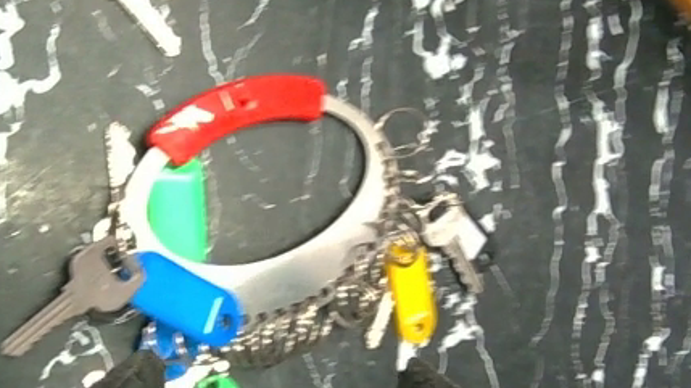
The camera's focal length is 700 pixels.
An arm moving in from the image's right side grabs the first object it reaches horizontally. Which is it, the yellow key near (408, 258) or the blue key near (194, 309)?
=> the yellow key
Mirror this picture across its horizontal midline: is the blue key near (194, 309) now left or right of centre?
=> left
